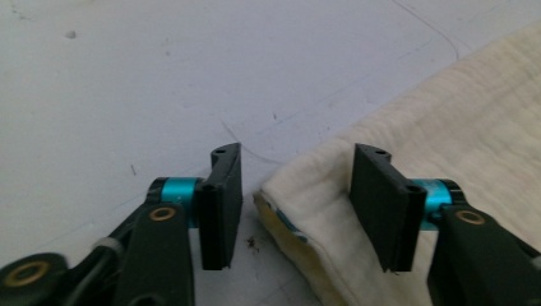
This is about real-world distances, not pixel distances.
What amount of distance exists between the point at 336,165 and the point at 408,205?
1.36 inches

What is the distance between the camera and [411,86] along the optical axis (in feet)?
0.478

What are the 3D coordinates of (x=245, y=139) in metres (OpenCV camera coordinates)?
(-0.011, -0.006, 0.125)

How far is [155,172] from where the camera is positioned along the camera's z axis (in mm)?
115

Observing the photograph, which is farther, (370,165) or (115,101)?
(115,101)

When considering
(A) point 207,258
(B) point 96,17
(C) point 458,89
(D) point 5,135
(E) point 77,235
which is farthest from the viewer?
(B) point 96,17

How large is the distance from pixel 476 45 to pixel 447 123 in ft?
0.233

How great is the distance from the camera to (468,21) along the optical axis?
178mm

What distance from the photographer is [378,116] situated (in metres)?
0.124

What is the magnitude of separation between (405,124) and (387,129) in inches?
0.59

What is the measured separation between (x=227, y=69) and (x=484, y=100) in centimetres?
13.4

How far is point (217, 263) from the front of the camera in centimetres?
7.2

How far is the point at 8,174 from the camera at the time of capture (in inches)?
4.42

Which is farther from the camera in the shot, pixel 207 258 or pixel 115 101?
pixel 115 101

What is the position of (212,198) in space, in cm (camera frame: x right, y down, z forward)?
(-1.4, 1.1, 6.7)

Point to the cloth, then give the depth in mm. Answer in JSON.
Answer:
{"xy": [440, 134], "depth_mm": 130}

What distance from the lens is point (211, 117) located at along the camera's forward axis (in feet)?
0.428

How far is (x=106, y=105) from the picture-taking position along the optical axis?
132 mm
